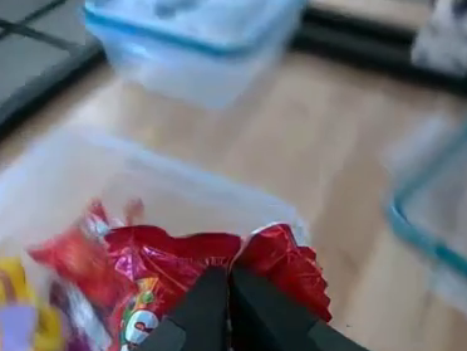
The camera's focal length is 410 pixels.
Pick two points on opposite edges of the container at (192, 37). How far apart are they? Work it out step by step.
Real span: about 16.4 cm
Edges: (104, 46), (285, 46)
Apparent span = 285 - 104 = 181 px
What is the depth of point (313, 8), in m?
0.469
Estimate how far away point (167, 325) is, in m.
0.072
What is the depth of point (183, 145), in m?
0.356
